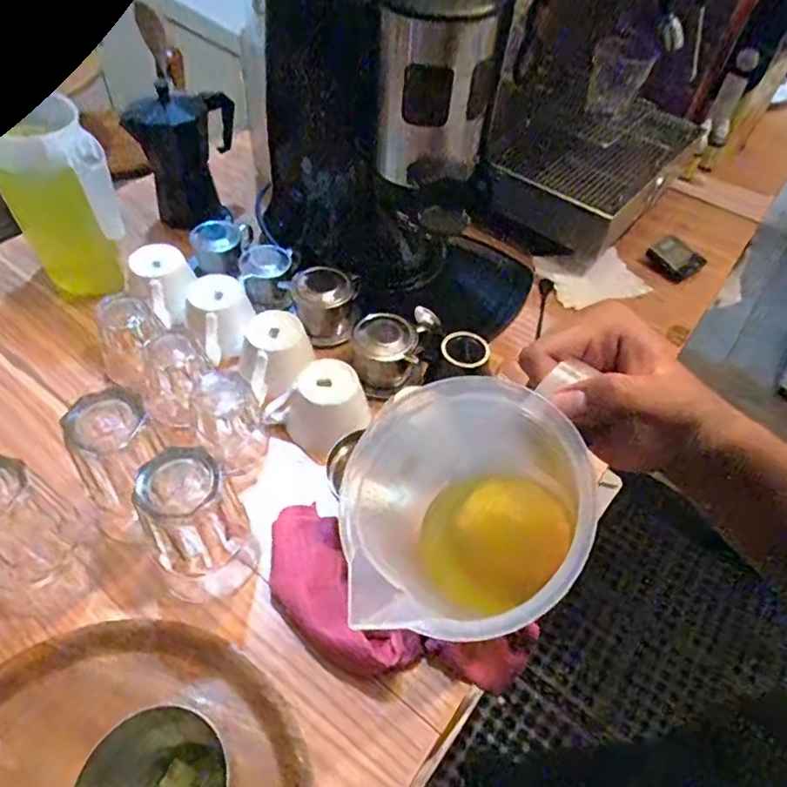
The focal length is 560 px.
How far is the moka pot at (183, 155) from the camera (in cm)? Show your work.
Endpoints: (168, 81), (168, 225)
True size ~ 20.0 cm
Size in the image = 225 - 81 = 144 px
Distance from the camera = focal length * true size / size in the image = 560 * 20.0 / 144 = 77.8 cm
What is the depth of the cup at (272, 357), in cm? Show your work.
Endpoints: (249, 320), (291, 386)
True size ~ 8.5 cm
Size in the image = sqrt((291 - 249)**2 + (386 - 320)**2) = 78 px
Distance from the camera = focal length * true size / size in the image = 560 * 8.5 / 78 = 61.0 cm
